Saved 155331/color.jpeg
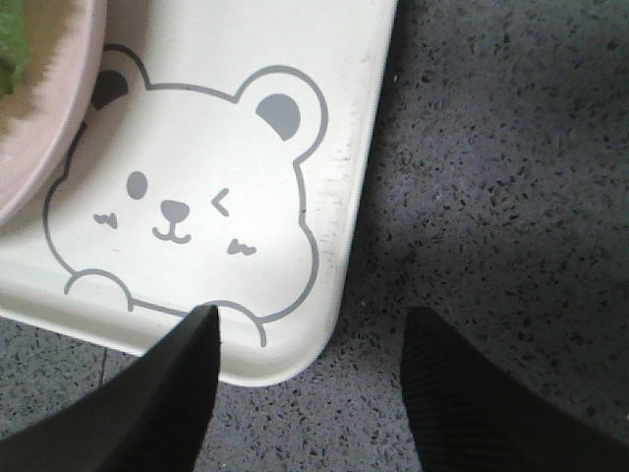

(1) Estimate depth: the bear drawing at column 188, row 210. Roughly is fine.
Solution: approximately 18 cm
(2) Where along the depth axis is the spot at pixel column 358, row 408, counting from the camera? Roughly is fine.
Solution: approximately 17 cm
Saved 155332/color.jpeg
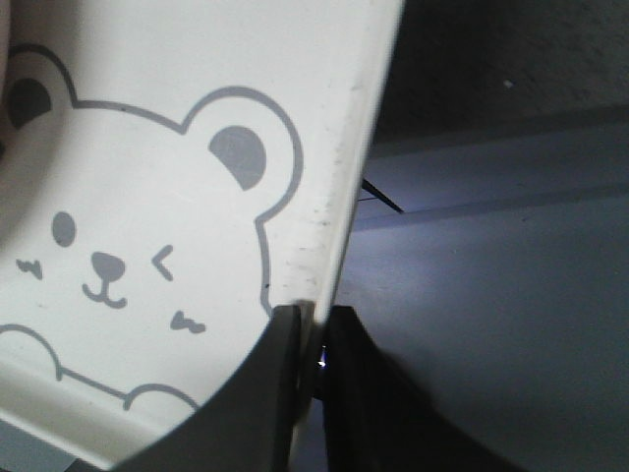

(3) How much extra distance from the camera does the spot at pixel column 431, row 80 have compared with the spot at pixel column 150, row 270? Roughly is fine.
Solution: approximately 13 cm
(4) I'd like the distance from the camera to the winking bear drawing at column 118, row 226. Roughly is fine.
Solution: approximately 14 cm
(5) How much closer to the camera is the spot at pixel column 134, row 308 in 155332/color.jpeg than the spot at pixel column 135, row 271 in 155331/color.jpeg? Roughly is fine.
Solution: 5 cm
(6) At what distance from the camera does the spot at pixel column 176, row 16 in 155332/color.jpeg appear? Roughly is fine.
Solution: approximately 12 cm
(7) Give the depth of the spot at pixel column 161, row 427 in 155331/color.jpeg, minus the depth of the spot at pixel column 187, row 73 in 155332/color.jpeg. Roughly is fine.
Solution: -5 cm
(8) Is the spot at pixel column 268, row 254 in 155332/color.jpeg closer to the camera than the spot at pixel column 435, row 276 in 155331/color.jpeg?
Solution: yes
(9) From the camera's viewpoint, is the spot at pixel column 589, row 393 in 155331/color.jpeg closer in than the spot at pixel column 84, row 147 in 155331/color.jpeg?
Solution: yes
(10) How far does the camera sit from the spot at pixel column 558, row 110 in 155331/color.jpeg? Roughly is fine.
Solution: approximately 15 cm
